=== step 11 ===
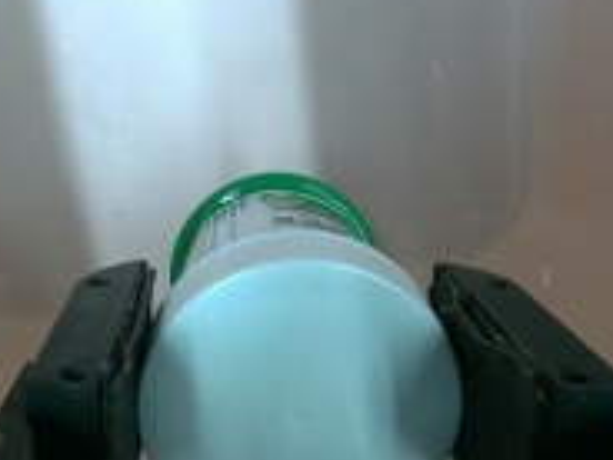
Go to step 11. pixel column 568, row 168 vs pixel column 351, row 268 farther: pixel column 568, row 168
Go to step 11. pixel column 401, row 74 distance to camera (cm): 17.4
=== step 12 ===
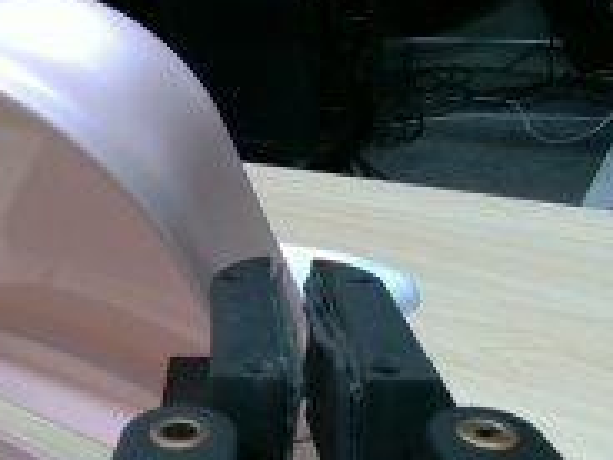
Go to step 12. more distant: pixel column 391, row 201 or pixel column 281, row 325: pixel column 391, row 201
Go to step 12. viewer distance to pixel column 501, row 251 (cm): 51.3
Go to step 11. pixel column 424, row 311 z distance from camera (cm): 7.9
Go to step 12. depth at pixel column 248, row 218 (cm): 11.3
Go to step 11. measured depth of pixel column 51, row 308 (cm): 17.7
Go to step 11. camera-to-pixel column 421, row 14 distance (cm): 17.0
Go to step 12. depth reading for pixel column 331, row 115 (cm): 186.8
